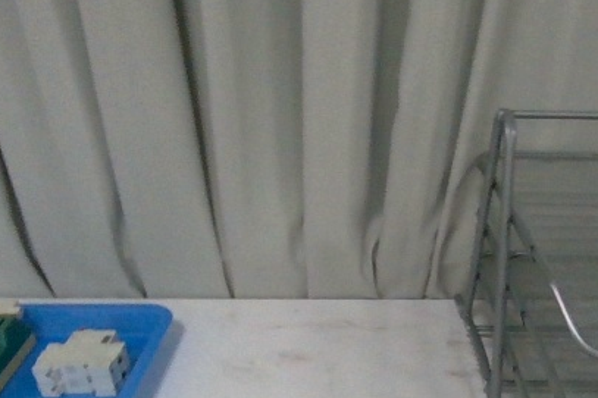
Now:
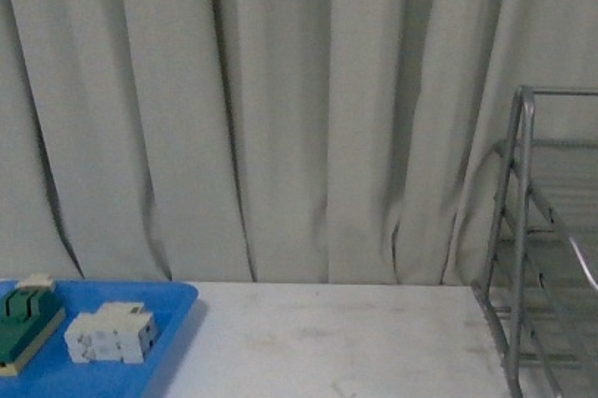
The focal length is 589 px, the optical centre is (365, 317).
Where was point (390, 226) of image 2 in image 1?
[370, 242]
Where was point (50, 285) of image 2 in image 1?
[17, 312]
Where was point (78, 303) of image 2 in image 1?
[48, 328]
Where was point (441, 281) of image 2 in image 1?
[424, 294]
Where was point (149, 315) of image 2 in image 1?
[121, 344]
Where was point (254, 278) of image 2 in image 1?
[232, 294]
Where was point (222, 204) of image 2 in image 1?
[195, 223]
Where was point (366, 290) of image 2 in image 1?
[347, 305]
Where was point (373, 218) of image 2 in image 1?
[352, 234]
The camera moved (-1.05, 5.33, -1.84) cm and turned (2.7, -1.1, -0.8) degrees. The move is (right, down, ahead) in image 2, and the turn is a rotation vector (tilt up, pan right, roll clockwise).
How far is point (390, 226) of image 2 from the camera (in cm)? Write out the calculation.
In image 1: (370, 242)
Lens distortion: small
Corrected for the turn = (370, 242) rotated by (-2.7, 1.1, 0.8) degrees = (382, 270)
Disparity in y = 270 - 226 = 44 px
Pixels from centre = 270 - 317 = -47 px
Depth = (focal length × move down - pixels from centre × move ahead) / disparity = (589 × 5.33 - (-47) × (-1.84)) / 44 = (3139.37 - 86.48) / 44 = 3052.89 / 44 = 69.4 cm
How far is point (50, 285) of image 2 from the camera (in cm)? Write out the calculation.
In image 1: (17, 312)
Lens distortion: small
Corrected for the turn = (17, 312) rotated by (-2.7, 1.1, 0.8) degrees = (32, 335)
Disparity in y = 335 - 285 = 50 px
Pixels from centre = 335 - 317 = 18 px
Depth = (focal length × move down - pixels from centre × move ahead) / disparity = (589 × 5.33 - 18 × (-1.84)) / 50 = (3139.37 - (-33.12)) / 50 = 3172.49 / 50 = 63.4 cm
